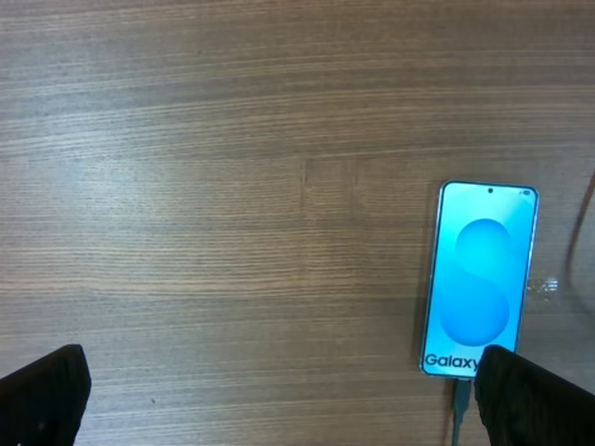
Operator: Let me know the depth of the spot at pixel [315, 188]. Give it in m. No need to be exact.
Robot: 0.29 m
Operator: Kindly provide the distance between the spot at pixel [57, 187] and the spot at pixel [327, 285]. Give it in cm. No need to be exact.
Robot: 21 cm
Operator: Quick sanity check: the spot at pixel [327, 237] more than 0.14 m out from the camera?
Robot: Yep
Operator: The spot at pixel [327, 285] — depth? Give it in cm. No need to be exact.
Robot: 30 cm
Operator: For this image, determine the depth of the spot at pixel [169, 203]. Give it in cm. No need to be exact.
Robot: 29 cm
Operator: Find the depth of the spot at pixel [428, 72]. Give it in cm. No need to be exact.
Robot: 29 cm
